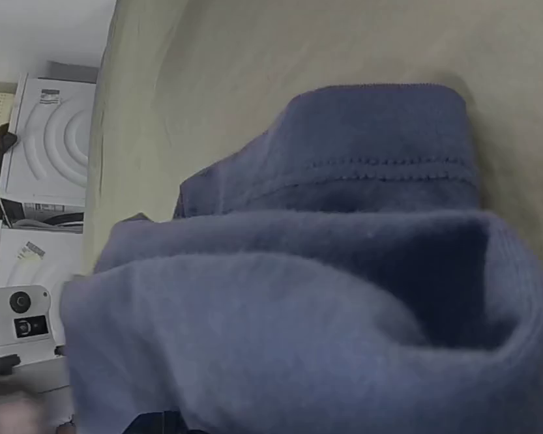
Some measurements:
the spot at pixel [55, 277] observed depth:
110.2 centimetres.
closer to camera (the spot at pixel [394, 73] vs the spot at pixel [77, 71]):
The spot at pixel [394, 73].
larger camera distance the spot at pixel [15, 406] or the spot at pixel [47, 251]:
The spot at pixel [47, 251].
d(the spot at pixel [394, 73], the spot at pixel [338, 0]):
4.3 centimetres.
